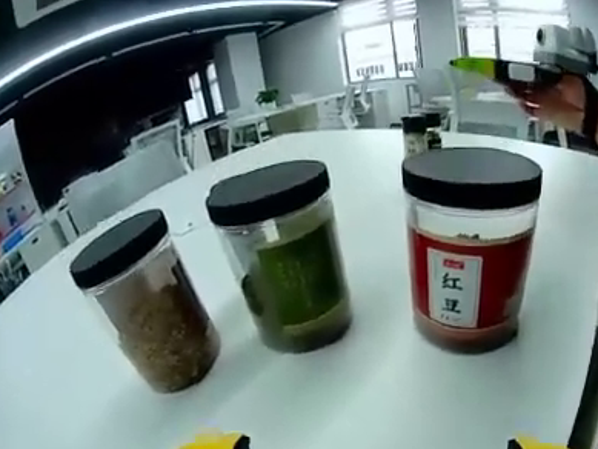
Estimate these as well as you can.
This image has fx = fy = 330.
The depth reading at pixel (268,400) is 0.194m.
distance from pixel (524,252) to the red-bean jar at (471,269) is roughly 0.036m
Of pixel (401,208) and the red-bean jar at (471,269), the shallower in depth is the red-bean jar at (471,269).
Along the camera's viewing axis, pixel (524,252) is 0.149m out.
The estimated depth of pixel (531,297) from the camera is 0.208m.
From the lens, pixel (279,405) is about 0.188m away.
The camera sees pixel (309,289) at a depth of 0.204m.
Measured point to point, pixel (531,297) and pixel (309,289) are 0.180m apart.
